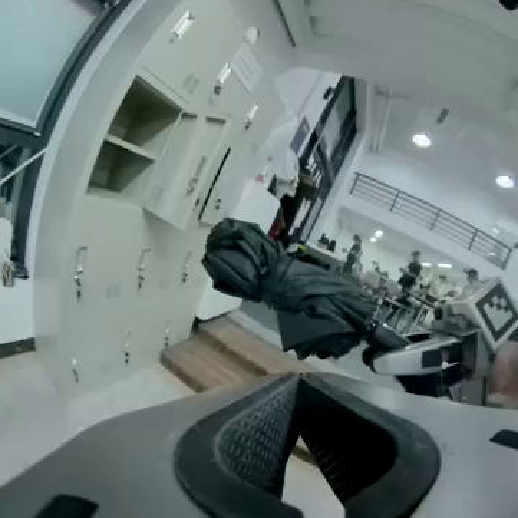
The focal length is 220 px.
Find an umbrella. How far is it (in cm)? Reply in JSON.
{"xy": [325, 314], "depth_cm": 22.1}
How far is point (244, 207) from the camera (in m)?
1.357
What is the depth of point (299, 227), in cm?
264.7
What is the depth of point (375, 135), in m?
5.504
